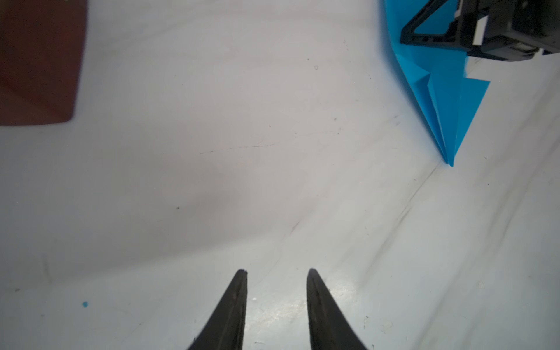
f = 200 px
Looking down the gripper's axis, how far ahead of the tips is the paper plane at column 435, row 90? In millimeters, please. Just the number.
175
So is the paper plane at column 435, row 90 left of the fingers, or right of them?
right
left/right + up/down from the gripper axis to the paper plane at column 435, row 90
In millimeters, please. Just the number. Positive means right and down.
[185, -64]
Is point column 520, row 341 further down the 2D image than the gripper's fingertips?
yes
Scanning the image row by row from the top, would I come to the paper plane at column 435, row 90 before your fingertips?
yes
